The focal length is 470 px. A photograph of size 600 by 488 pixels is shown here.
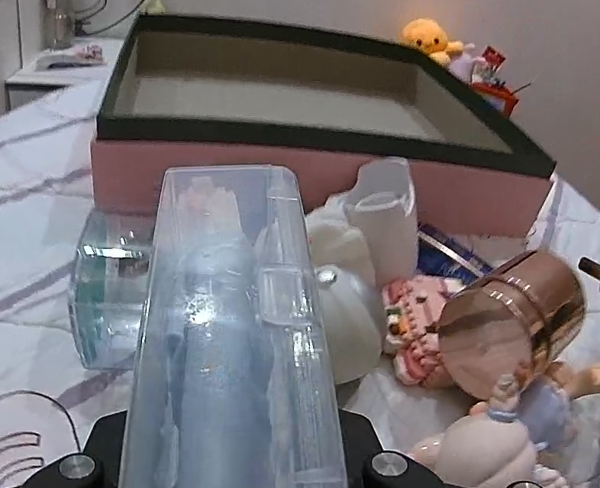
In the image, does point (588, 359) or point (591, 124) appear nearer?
point (588, 359)

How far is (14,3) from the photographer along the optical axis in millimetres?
947

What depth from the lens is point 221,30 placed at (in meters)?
0.400

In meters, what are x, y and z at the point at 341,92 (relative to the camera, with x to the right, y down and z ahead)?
(0.043, -0.147, 0.441)

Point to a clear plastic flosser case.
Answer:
(231, 364)

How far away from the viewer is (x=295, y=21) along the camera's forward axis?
132.5 centimetres

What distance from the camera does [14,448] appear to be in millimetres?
125

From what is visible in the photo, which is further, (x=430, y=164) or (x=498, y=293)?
(x=430, y=164)

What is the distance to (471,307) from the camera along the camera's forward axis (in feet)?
0.540

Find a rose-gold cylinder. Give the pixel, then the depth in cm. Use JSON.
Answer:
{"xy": [514, 326], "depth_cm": 15.1}

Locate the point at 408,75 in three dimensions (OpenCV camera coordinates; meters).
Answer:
(0.117, -0.173, 0.460)

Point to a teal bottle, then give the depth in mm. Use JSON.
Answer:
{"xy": [109, 303], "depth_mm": 144}

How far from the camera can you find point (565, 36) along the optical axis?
4.365 feet

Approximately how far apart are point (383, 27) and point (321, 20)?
0.638 ft

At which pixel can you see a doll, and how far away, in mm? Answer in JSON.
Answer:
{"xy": [529, 402], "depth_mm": 159}

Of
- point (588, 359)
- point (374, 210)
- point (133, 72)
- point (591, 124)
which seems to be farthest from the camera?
point (591, 124)

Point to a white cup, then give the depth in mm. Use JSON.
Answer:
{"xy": [384, 211], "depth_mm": 202}

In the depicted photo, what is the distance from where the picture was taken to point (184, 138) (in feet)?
0.705

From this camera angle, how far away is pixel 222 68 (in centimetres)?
41.9

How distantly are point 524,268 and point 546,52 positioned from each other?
1.579 meters

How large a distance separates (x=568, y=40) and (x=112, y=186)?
167.8cm

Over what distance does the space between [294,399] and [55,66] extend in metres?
1.290
